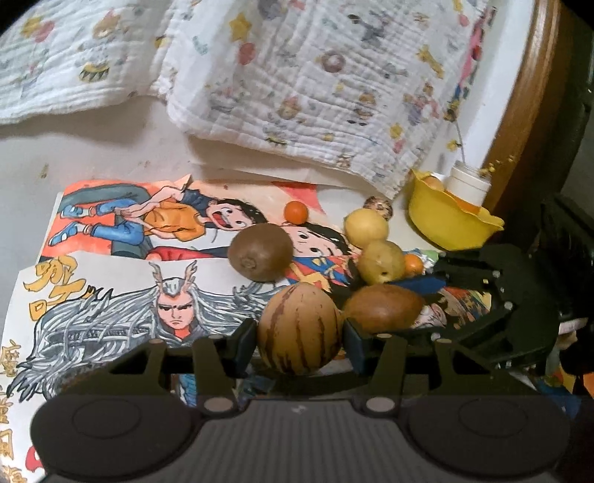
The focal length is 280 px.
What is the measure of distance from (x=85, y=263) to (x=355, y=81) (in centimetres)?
39.0

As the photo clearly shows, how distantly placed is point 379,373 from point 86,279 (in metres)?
0.212

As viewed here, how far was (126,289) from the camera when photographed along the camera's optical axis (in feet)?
0.602

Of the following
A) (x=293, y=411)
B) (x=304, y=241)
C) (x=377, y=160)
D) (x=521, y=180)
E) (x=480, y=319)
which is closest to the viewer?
(x=293, y=411)

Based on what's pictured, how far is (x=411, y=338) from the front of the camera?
17.2 cm

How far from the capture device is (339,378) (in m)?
0.181

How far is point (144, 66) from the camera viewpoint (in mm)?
207

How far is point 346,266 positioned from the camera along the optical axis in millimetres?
322

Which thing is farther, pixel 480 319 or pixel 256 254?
pixel 256 254

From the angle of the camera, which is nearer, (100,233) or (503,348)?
(503,348)

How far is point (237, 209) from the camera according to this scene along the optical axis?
1.141 feet

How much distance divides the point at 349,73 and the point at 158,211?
30.7 centimetres

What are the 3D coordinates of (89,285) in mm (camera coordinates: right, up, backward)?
(-162, -22, -165)

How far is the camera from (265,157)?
35.2 cm

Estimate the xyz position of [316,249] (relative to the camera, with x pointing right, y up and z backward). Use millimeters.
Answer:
(19, 10, -334)

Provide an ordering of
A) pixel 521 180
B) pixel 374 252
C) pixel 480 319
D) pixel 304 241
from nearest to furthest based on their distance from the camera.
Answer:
pixel 480 319, pixel 374 252, pixel 304 241, pixel 521 180

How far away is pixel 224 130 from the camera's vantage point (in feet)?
0.869

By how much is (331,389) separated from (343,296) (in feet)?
0.373

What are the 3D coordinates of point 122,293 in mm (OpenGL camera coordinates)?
(-136, -28, -178)

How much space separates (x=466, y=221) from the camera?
0.404 meters

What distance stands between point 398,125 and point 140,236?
407 millimetres

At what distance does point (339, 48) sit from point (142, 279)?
35.4 centimetres

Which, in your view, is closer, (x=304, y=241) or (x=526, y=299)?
(x=526, y=299)
